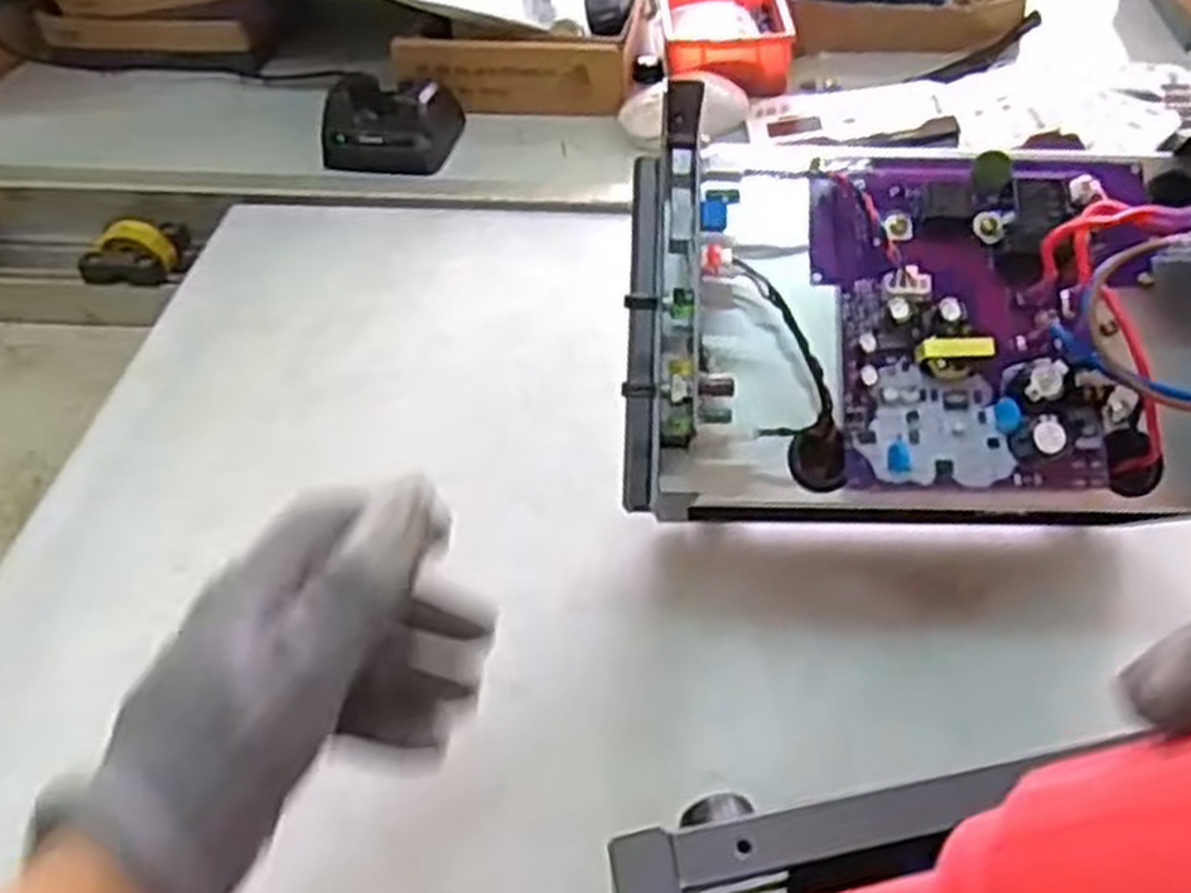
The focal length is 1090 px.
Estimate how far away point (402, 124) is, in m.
0.75
